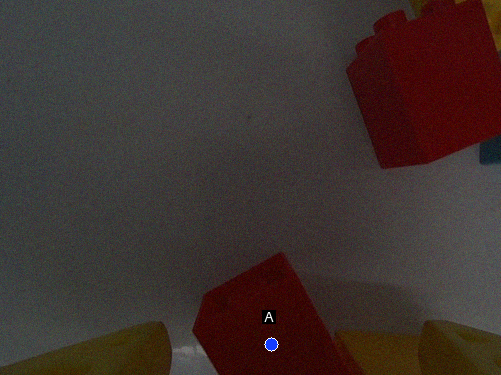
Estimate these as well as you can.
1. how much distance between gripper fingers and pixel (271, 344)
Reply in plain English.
The distance separating pixel (271, 344) from the fingertips is 0.006 m.
